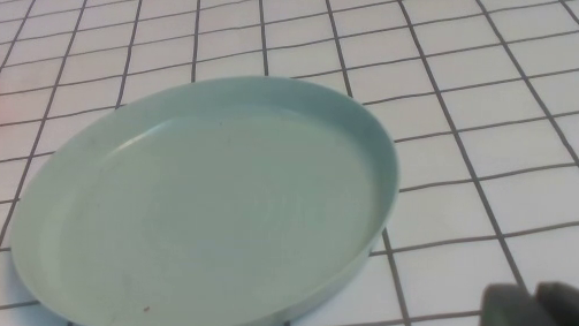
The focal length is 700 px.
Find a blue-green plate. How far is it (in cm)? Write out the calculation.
Location: (203, 211)
Endpoints: (13, 262), (399, 165)
Size in pixels = √((399 - 13)² + (262 - 165)²) = 398 px
Physical size ≈ 19.7 cm
Distance from the camera = focal length × physical size / size in pixels = 700 × 19.7 / 398 = 34.6 cm
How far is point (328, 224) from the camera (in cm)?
34.9
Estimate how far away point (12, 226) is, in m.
0.36
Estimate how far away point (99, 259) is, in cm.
35.6
